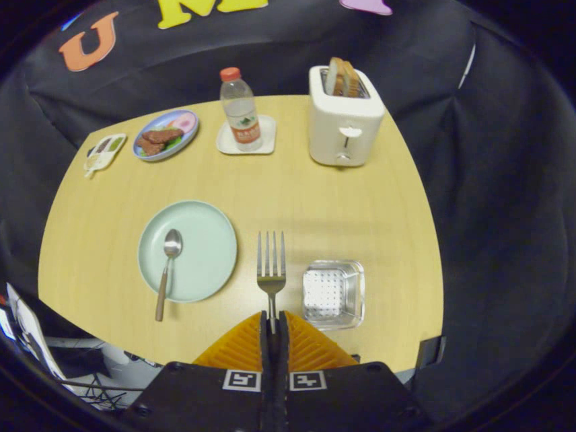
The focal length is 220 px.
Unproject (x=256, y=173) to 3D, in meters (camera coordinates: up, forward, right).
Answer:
(0.102, 0.448, -0.067)

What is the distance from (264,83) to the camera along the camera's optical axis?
1.956ft

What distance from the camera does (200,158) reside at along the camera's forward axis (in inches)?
18.70

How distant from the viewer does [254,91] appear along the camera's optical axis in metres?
0.630

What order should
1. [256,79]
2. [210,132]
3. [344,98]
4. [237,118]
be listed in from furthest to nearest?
[256,79] → [210,132] → [237,118] → [344,98]

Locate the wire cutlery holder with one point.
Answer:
[334,294]

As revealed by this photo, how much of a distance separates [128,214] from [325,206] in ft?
1.463

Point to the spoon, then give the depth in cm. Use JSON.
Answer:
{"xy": [167, 270], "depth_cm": 33.0}

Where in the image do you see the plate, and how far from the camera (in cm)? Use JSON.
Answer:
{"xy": [188, 251], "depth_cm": 36.9}

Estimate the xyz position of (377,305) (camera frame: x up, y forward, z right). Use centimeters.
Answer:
(-17.5, 31.8, 15.5)

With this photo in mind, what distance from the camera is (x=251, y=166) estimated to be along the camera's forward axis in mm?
457

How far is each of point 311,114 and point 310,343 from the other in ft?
1.303

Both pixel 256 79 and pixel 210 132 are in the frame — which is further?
pixel 256 79

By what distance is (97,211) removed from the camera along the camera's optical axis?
0.417m

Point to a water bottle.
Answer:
(240, 110)

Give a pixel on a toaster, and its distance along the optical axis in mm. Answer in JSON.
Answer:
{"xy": [345, 116], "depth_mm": 299}

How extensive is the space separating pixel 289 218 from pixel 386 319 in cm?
27.8

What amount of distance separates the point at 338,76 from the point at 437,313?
21.06 inches

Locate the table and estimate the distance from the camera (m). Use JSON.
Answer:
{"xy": [313, 199], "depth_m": 0.416}

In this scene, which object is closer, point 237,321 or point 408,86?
point 237,321

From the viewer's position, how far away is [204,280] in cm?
34.4

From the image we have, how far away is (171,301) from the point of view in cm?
32.7

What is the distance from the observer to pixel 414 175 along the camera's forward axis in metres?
0.440
